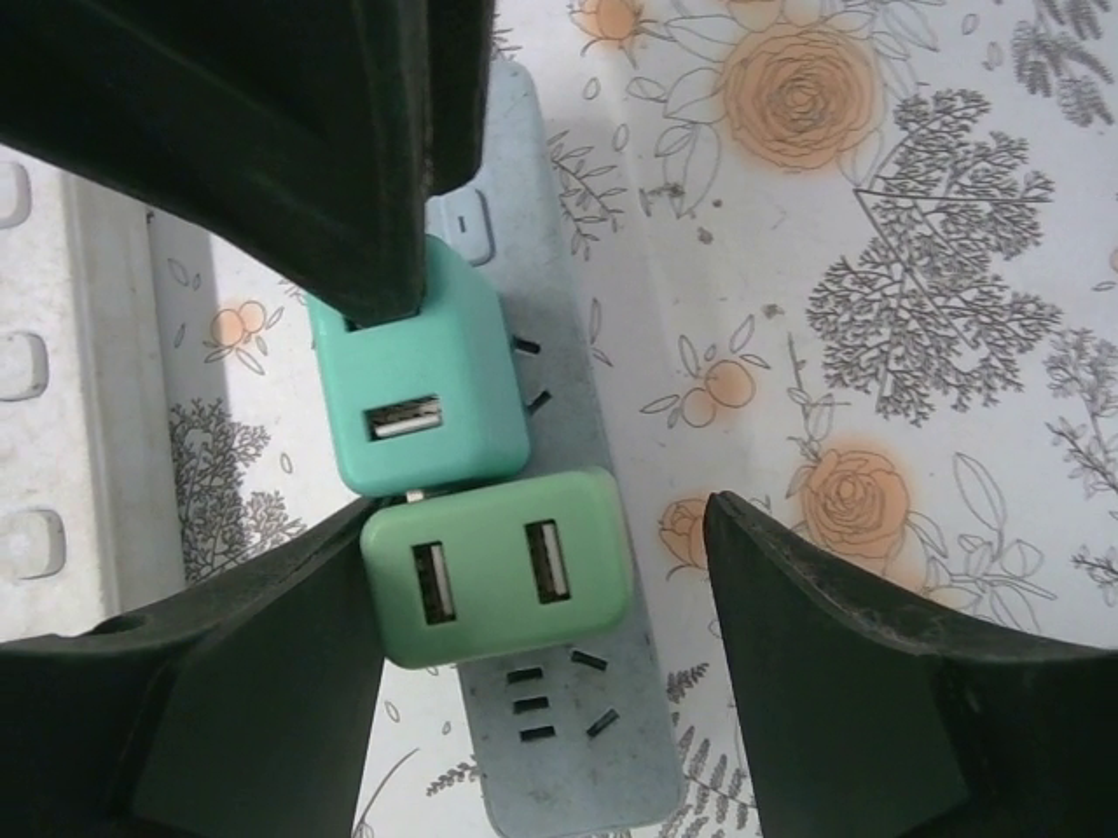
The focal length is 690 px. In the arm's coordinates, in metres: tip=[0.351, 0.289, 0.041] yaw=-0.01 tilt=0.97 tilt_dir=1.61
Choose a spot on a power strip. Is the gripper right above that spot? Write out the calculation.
Power strip: pixel (577, 770)
Spot straight below the gripper: (554, 504)
Offset right in the image ≈ 0.006 m
Offset up in the image ≈ -0.057 m
Image right, in the arm's axes = (cos(yaw), sin(yaw)) = (cos(-0.01), sin(-0.01)) = (1.000, -0.010)
Image up, in the arm's axes = (-sin(yaw), cos(yaw)) = (0.010, 1.000)
Move = offset right × image right + offset up × image up = 0.006 × (1.000, -0.010) + (-0.057) × (0.010, 1.000) = (0.005, -0.057) m
New position = tip + move = (0.351, 0.289) + (0.005, -0.057) = (0.356, 0.232) m
Distance to move = √(0.005² + (-0.057)²) = 0.057 m
Lined up (within 0.02 m)? 0.057 ≥ 0.02, so no
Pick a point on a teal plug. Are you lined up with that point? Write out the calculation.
Teal plug: pixel (420, 395)
Spot straight below the gripper: (554, 504)
Offset right in the image ≈ -0.017 m
Offset up in the image ≈ 0.018 m
Image right, in the arm's axes = (cos(yaw), sin(yaw)) = (cos(-0.01), sin(-0.01)) = (1.000, -0.010)
Image up, in the arm's axes = (-sin(yaw), cos(yaw)) = (0.010, 1.000)
Move = offset right × image right + offset up × image up = -0.017 × (1.000, -0.010) + 0.018 × (0.010, 1.000) = (-0.017, 0.018) m
New position = tip + move = (0.351, 0.289) + (-0.017, 0.018) = (0.334, 0.307) m
Distance to move = √((-0.017)² + 0.018²) = 0.025 m
Lined up (within 0.02 m)? 0.025 ≥ 0.02, so no
